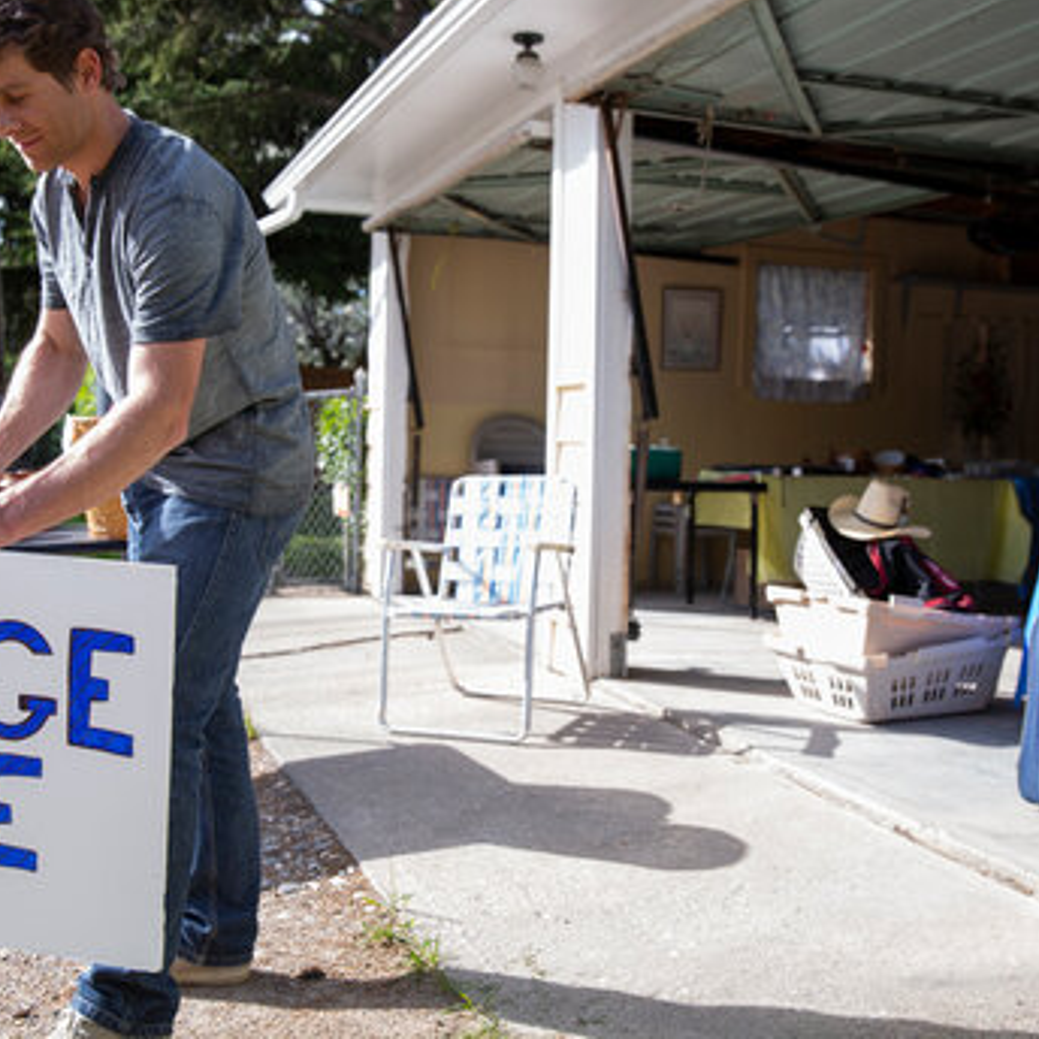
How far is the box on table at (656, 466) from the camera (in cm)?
878.1
